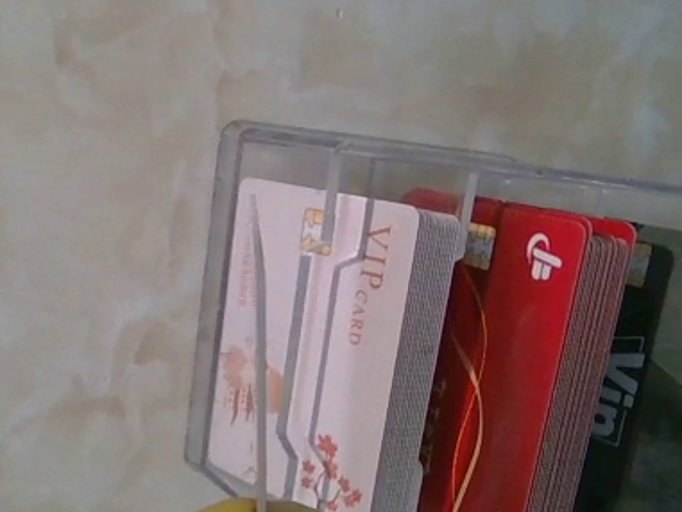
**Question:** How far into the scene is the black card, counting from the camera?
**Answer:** ~7.2 inches

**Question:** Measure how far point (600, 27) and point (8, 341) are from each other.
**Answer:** ~8.1 inches

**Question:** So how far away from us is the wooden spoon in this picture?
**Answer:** This image doesn't seem to have a wooden spoon in it.

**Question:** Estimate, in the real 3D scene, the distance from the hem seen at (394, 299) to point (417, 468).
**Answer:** I can't spot any hem.

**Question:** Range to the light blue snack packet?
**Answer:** I can't tell, because I don't see any light blue snack packet.

